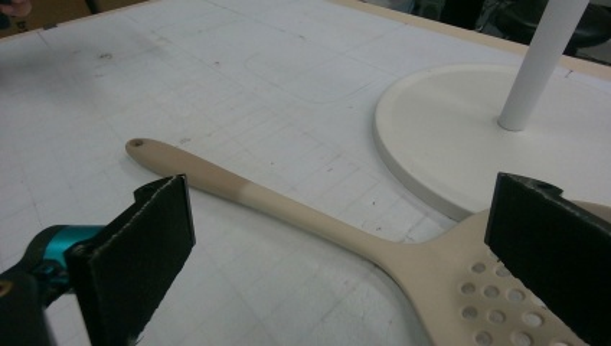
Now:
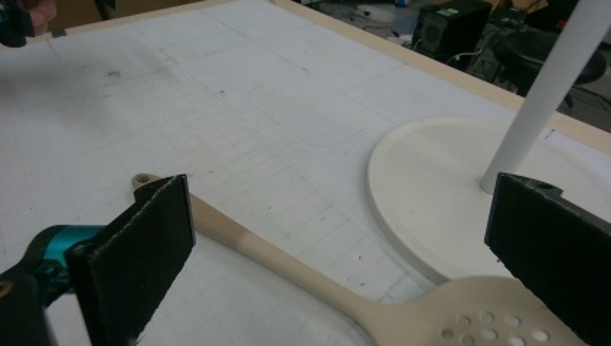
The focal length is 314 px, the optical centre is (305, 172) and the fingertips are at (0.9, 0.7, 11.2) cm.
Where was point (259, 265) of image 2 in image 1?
[265, 219]
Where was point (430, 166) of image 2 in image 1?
[442, 111]
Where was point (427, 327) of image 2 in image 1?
[451, 265]
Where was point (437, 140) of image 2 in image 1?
[447, 87]
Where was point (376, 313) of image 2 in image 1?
[397, 255]
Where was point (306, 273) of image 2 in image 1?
[316, 219]
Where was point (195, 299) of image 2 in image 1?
[196, 255]
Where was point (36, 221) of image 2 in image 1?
[28, 193]
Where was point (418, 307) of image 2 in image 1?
[440, 246]
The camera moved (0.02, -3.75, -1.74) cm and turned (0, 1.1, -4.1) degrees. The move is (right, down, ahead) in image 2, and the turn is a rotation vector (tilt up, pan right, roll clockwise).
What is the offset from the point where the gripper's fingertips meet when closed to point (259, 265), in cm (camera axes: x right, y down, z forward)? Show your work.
In image 1: (265, 219)
Lens distortion: small
Corrected for the turn = (265, 219) rotated by (0, -1.1, 4.1) degrees = (256, 216)
Disparity in y = 216 − 265 = -49 px
Pixels from centre = 216 − 172 = 44 px
Depth = (focal length × move down − pixels from centre × move ahead) ÷ disparity = (314 × (-3.75) − 44 × (-1.74)) ÷ (-49) = (-1177.5 − (-76.56)) ÷ (-49) = -1100.94 ÷ (-49) = 22.5 cm
Right of the camera = (x − centre x) × depth ÷ focal length = (259 − 305) × 22.5 ÷ 314 = -3.3 cm
Down from the camera = (y − centre y) × depth ÷ focal length = (265 − 172) × 22.5 ÷ 314 = 6.7 cm
Offset = (right, down, depth) − fingertips = (-3.3, 6.7, 22.5) − (0.9, 0.7, 11.2) = (-4.2, 6.0, 11.3) cm
Between the fingers? no
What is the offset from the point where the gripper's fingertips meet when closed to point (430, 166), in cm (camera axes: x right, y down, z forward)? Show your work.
In image 1: (442, 111)
Lens distortion: small
Corrected for the turn = (442, 111) rotated by (0, -1.1, 4.1) degrees = (439, 121)
Disparity in y = 121 − 166 = -45 px
Pixels from centre = 121 − 172 = -51 px
Depth = (focal length × move down − pixels from centre × move ahead) ÷ disparity = (314 × (-3.75) − (-51) × (-1.74)) ÷ (-45) = (-1177.5 − 88.74) ÷ (-45) = -1266.24 ÷ (-45) = 28.1 cm
Right of the camera = (x − centre x) × depth ÷ focal length = (430 − 305) × 28.1 ÷ 314 = 11.2 cm
Down from the camera = (y − centre y) × depth ÷ focal length = (166 − 172) × 28.1 ÷ 314 = -0.5 cm
Offset = (right, down, depth) − fingertips = (11.2, -0.5, 28.1) − (0.9, 0.7, 11.2) = (10.3, -1.2, 16.9) cm
Between the fingers? no
